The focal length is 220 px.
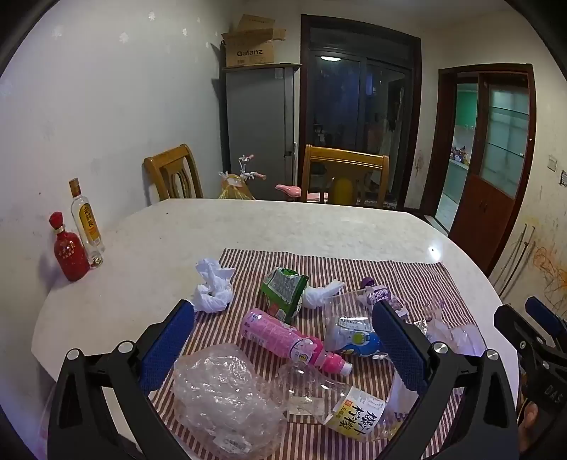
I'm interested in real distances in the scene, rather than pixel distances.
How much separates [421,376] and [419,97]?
304.8cm

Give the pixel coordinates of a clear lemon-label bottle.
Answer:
[354, 406]

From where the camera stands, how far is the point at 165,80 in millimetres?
816

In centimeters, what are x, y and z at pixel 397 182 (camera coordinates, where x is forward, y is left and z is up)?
(265.0, -159.3, 78.7)

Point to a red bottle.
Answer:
[69, 251]

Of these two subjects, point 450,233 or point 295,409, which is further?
point 450,233

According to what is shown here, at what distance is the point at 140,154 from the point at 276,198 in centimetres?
134.2

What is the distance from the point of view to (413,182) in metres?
2.494

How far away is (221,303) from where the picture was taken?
0.376 m

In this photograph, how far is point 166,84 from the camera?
843mm

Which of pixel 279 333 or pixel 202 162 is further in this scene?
pixel 202 162

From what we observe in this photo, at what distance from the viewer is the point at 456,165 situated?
10.227ft

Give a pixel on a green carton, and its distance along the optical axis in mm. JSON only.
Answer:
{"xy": [283, 294], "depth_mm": 358}

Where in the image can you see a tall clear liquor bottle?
[85,219]

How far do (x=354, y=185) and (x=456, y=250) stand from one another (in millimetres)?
558

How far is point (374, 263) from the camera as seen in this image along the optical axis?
518 millimetres

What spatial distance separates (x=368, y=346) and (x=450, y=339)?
0.509 feet

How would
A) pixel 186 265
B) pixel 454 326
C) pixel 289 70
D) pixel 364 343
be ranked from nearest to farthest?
pixel 364 343
pixel 454 326
pixel 186 265
pixel 289 70

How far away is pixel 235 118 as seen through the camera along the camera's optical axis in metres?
1.655

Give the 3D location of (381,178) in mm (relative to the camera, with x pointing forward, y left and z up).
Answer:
(914, -463, 279)

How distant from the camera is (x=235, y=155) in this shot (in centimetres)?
183.9

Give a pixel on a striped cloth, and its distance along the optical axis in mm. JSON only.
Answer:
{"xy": [354, 272], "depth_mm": 486}

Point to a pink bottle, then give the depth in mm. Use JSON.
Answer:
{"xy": [290, 339], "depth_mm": 289}
